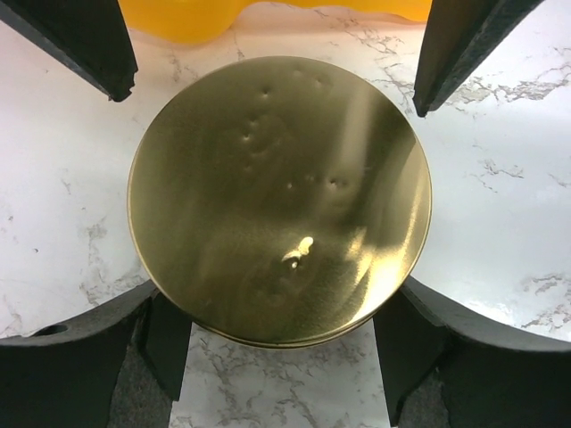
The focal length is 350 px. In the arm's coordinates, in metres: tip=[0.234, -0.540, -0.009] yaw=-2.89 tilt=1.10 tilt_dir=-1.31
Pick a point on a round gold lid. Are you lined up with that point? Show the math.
Round gold lid: at (280, 196)
Spot straight below the gripper: (286, 259)
Gap right in the image ≈ 0.001 m
Gap up in the image ≈ 0.010 m
Image right, in the arm's axes = (cos(yaw), sin(yaw)) = (cos(-2.89), sin(-2.89)) = (-0.969, -0.249)
Image up, in the arm's axes = (-sin(yaw), cos(yaw)) = (0.249, -0.969)
Move = gap right * image right + gap up * image up = 0.001 * (-0.969, -0.249) + 0.010 * (0.249, -0.969) = (0.002, -0.010) m
New position = tip + move = (0.234, -0.540) + (0.002, -0.010) = (0.236, -0.550) m
Length of the move = sqrt(0.002^2 + (-0.010)^2) = 0.010 m
Lined up (within 0.02 m)? 0.010 < 0.02, so yes
